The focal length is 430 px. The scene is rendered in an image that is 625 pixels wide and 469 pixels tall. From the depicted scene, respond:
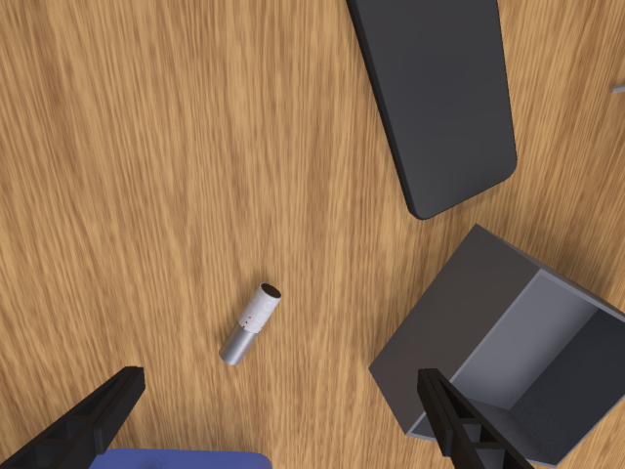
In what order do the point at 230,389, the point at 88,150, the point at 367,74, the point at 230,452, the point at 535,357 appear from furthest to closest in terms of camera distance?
the point at 535,357 > the point at 230,452 > the point at 230,389 > the point at 367,74 > the point at 88,150

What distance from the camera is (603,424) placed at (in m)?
0.441

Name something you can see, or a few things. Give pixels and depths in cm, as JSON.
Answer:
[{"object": "bin", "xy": [522, 362], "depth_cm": 35.0}, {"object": "battery", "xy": [249, 323], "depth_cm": 24.3}, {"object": "phone", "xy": [439, 96], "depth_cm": 22.0}]

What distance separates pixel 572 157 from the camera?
273mm

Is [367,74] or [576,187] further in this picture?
[576,187]

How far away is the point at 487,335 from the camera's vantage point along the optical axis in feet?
0.782

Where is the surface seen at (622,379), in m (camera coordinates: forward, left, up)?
(0.315, -0.225, -0.105)

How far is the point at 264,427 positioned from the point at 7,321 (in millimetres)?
172

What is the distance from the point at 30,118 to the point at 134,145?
0.133 feet

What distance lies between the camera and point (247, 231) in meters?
0.232

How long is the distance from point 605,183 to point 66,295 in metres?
0.335

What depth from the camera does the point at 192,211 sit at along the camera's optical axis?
0.717ft

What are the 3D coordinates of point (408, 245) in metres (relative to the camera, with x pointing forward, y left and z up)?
(0.267, -0.059, -0.007)

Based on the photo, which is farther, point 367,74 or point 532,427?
point 532,427

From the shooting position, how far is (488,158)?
245 millimetres

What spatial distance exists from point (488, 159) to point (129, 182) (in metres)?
0.191

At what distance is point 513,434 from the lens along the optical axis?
1.104 ft

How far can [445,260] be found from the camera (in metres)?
0.281
